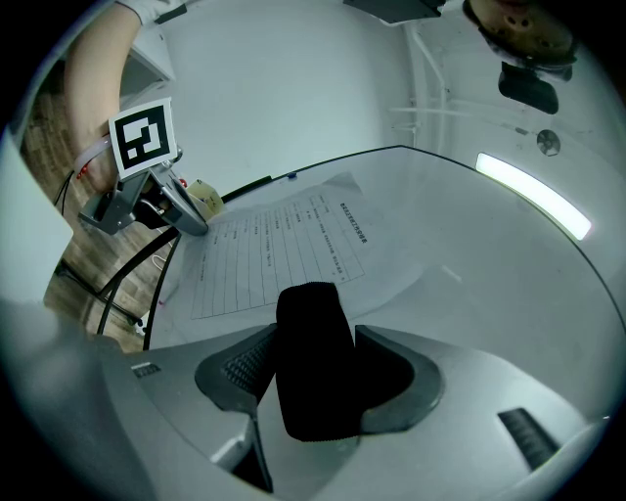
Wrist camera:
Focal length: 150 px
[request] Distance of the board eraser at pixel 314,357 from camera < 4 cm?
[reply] no
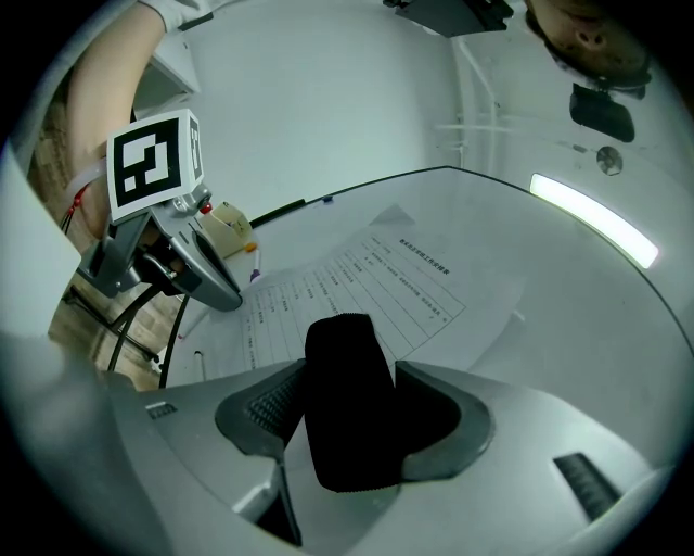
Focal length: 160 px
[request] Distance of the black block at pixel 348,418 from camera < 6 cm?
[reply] no
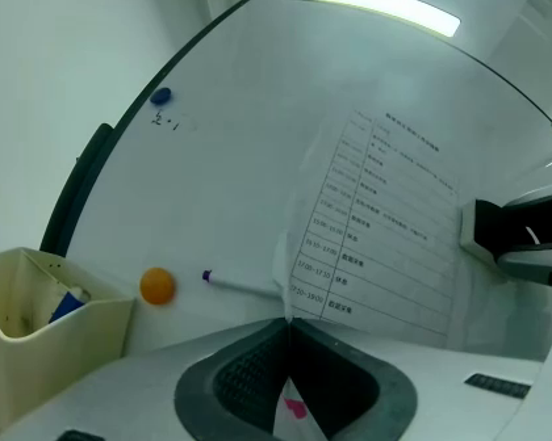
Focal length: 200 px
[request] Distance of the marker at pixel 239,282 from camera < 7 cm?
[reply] no
